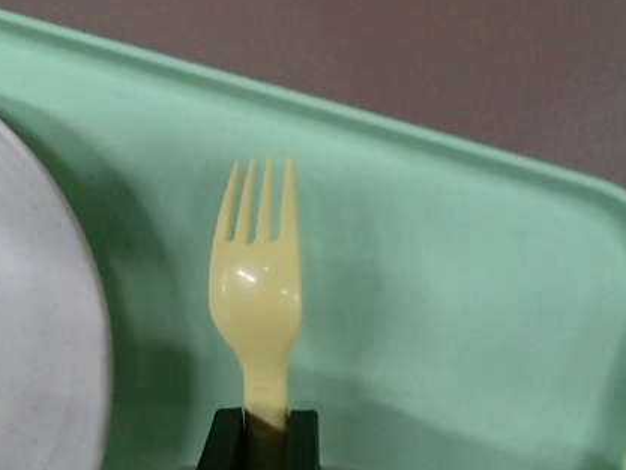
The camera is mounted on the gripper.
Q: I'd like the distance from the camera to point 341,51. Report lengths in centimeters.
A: 18.4 cm
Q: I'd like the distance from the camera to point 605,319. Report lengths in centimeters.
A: 17.1 cm
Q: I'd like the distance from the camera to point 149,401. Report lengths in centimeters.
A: 19.2 cm
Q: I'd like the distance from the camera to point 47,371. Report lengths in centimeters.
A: 19.5 cm
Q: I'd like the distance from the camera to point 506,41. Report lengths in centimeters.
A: 17.7 cm
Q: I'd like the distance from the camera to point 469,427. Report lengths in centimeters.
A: 17.7 cm
